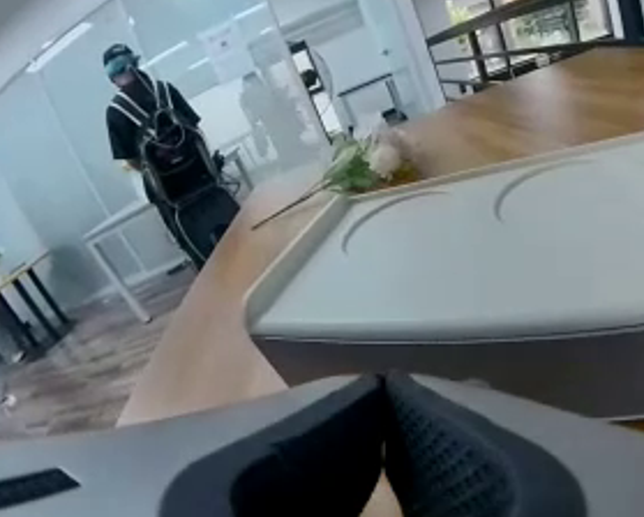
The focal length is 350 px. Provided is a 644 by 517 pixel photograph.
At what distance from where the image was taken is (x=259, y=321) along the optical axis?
0.200 metres

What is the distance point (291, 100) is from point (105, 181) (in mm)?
1953

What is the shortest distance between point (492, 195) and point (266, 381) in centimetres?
21.6

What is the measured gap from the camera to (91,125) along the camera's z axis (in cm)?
287.2

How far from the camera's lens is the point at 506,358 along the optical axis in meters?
0.127

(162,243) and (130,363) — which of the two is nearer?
(130,363)

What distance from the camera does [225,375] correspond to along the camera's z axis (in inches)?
12.10

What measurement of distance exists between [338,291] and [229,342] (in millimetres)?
194

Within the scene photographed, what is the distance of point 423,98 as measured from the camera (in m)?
2.678

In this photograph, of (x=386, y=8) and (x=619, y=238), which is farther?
(x=386, y=8)

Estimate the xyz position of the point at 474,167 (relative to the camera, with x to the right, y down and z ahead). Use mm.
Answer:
(196, -116, 412)

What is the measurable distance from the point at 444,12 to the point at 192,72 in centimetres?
425.3

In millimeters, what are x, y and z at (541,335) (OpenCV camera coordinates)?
(80, 31, 114)

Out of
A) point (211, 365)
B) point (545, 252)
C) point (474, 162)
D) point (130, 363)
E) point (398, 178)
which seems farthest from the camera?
point (130, 363)

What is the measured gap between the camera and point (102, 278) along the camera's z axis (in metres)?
3.585

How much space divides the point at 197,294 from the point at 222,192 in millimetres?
1481

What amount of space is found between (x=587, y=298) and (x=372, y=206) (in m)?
0.170

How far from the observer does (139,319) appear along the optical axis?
2736 millimetres

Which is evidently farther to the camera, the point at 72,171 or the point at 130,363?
the point at 72,171

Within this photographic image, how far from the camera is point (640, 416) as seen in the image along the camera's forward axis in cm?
11.3

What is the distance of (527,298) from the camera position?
0.125m

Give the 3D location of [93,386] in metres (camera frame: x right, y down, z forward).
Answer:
(-1.508, 0.865, 2.150)

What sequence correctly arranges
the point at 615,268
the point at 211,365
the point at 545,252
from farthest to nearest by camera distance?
the point at 211,365 → the point at 545,252 → the point at 615,268
